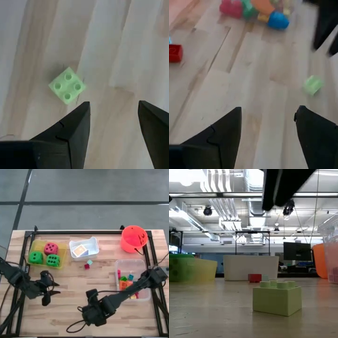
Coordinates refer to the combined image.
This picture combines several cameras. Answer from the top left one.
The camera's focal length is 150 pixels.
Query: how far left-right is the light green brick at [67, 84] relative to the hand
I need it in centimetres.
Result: Roughly 5.2 centimetres to the left.
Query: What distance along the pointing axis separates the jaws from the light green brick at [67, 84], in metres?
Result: Approximately 0.071 metres.
